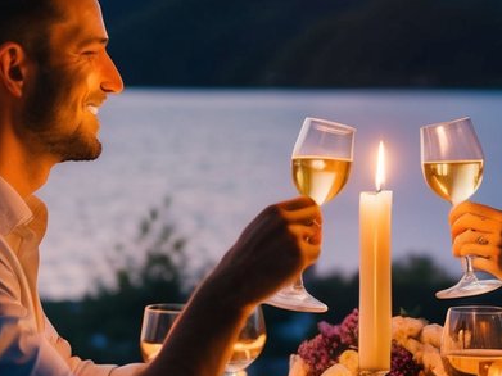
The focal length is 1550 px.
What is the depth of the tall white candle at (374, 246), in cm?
213.7
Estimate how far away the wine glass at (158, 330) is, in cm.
216.8
